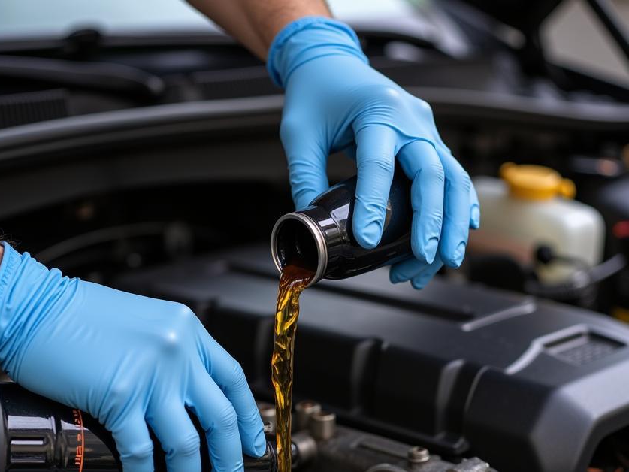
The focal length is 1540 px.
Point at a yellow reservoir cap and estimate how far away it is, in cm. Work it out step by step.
Position in the image: (536, 183)
Opposite edges: (500, 174), (575, 191)
Span in the image = sqrt((575 - 500)^2 + (191 - 174)^2) = 77 px
Real span: about 7.4 cm
Depth = focal length * real span / span in the image = 1540 * 7.4 / 77 = 148.0 cm
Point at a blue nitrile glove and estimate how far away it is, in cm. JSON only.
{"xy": [124, 376], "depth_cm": 87.8}
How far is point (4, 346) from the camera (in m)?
0.910
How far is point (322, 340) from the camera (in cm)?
113.7
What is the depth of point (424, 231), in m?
1.020
